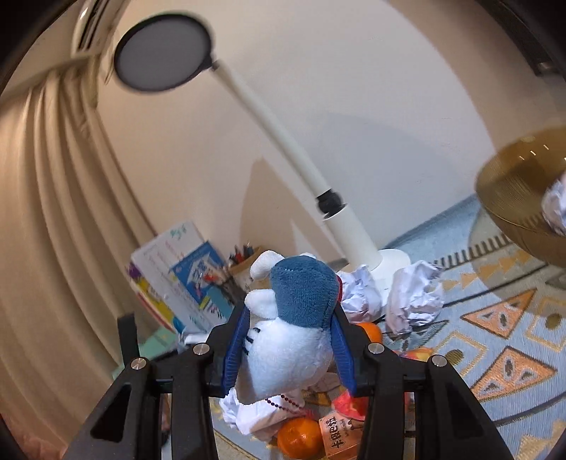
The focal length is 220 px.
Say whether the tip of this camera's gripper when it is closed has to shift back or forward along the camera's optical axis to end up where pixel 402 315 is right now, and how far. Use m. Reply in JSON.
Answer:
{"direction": "forward", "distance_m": 0.044}

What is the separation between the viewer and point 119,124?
1.835 ft

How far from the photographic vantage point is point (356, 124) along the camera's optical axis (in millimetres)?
280

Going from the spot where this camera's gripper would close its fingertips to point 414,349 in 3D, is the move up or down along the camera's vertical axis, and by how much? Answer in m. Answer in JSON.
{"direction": "down", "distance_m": 0.060}

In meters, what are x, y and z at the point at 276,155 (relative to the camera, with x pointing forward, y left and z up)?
(0.372, 0.015, 0.170)

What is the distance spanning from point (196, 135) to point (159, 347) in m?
0.560

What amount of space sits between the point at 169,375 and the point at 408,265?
11.48 inches

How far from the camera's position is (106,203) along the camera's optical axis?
2.040ft

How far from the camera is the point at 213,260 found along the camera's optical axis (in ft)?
1.907

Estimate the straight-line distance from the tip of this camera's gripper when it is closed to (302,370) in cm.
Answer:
4.3

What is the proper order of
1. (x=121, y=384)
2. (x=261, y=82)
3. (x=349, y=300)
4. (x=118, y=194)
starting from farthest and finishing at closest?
(x=118, y=194) → (x=261, y=82) → (x=349, y=300) → (x=121, y=384)

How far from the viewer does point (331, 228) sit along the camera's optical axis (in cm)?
30.6

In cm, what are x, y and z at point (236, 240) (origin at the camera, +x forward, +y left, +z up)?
(54.1, 12.2, 2.0)

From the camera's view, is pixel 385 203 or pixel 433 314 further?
pixel 385 203

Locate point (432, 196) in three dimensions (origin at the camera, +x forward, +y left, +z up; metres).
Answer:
(0.275, -0.228, 0.082)

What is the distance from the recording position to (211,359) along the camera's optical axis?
0.071m

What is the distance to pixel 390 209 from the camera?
1.057ft

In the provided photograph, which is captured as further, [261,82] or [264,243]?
[264,243]

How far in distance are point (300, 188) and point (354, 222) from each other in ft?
0.448

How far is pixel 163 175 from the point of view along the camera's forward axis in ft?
1.833

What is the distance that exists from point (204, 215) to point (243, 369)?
0.520 m

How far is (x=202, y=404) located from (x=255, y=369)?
45 mm

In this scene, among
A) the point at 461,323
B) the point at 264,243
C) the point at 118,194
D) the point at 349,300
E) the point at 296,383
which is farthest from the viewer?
the point at 118,194

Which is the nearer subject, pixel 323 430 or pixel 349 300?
pixel 323 430

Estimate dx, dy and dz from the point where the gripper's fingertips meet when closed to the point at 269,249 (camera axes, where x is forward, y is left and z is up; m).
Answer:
(0.373, 0.037, 0.035)

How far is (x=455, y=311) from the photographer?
16.2cm

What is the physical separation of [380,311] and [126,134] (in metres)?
0.915
